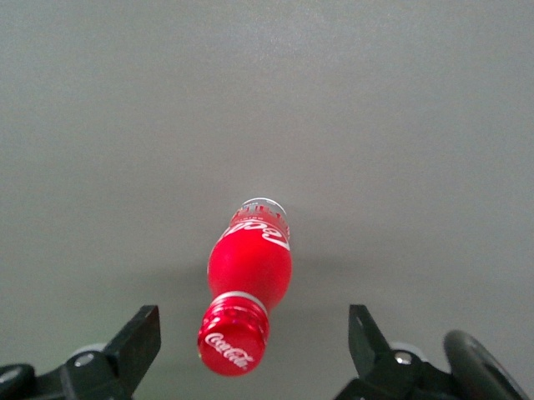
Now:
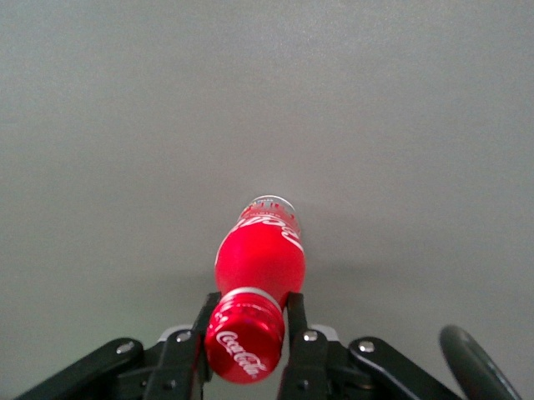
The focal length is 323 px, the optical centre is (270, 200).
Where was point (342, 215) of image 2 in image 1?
[323, 218]
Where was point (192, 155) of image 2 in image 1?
[179, 160]
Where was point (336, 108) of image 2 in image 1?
[319, 118]
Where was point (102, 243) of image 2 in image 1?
[86, 247]
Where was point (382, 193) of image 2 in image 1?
[360, 198]
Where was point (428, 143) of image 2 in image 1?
[402, 152]
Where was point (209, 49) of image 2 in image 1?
[196, 57]
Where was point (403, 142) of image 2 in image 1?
[380, 150]
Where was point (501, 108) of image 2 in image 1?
[465, 121]
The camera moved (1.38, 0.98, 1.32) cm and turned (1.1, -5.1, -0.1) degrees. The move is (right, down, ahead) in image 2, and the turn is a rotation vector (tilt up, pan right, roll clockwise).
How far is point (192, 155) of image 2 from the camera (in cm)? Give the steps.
Same point in image 1: (179, 160)
Lens distortion: small
Without the rotation = (179, 160) rotated by (-1.1, 5.1, 0.1) degrees = (210, 167)
Disparity in x = 210 - 192 = 18 px
Pixels from centre = 210 - 270 = -60 px
Depth = (focal length * move right - pixels from centre * move ahead) / disparity = (323 * 1.38 - (-60) * 1.32) / 18 = (445.74 - (-79.2)) / 18 = 524.94 / 18 = 29.2 cm
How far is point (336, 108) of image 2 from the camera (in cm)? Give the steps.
Same point in image 1: (319, 118)
Lens distortion: small
Without the rotation = (319, 118) rotated by (-1.1, 5.1, 0.1) degrees = (349, 123)
Disparity in y = 123 - 108 = 15 px
Pixels from centre = 123 - 200 = -77 px
Depth = (focal length * move down - pixels from centre * move ahead) / disparity = (323 * 0.98 - (-77) * 1.32) / 15 = (316.54 - (-101.64)) / 15 = 418.18 / 15 = 27.9 cm
